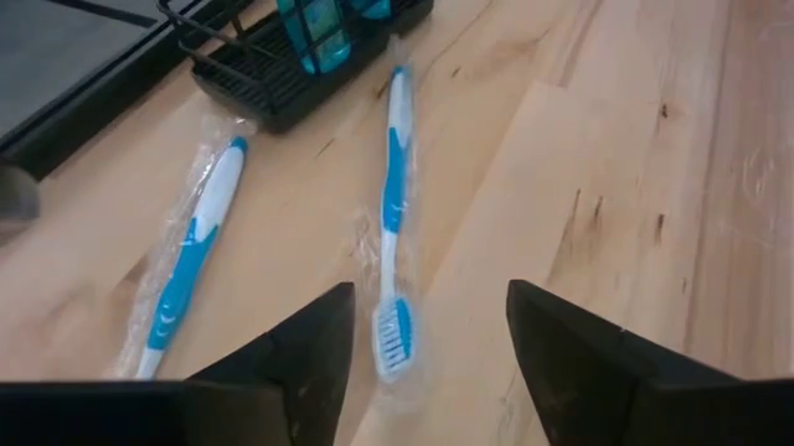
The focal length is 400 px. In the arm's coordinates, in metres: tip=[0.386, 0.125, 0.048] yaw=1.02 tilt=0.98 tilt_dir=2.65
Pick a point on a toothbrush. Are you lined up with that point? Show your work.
Toothbrush: pixel (392, 316)
Where the gripper would land if lowered vertically: (439, 359)
Offset right in the picture ≈ -0.017 m
Offset up in the picture ≈ 0.012 m
Picture right, in the arm's axes = (cos(yaw), sin(yaw)) = (cos(1.02), sin(1.02)) = (0.523, 0.852)
Picture up, in the arm's axes = (-sin(yaw), cos(yaw)) = (-0.852, 0.523)
Move = offset right × picture right + offset up × picture up = -0.017 × (0.523, 0.852) + 0.012 × (-0.852, 0.523) = (-0.019, -0.008) m
Target = tip + move = (0.386, 0.125) + (-0.019, -0.008) = (0.367, 0.117) m
Distance to move = √((-0.019)² + (-0.008)²) = 0.021 m
Lined up (within 0.02 m)? 0.021 ≥ 0.02, so no
